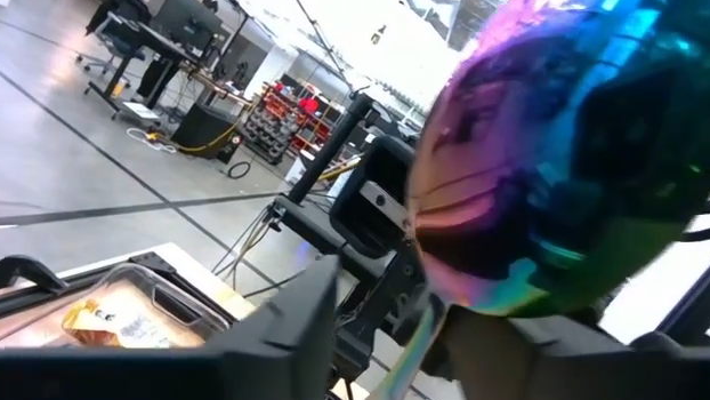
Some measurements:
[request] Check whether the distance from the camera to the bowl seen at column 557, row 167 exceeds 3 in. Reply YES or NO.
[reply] NO
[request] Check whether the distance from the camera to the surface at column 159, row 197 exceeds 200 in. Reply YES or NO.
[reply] NO
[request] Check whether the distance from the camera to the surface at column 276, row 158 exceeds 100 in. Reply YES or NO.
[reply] YES
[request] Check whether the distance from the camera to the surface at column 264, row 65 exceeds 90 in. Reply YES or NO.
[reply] YES
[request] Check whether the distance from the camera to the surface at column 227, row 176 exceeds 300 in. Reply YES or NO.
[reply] NO
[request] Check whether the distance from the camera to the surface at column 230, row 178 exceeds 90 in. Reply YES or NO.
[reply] YES
